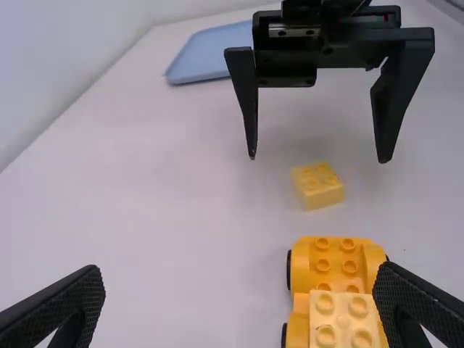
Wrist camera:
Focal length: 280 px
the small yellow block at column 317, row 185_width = 0.035 metres.
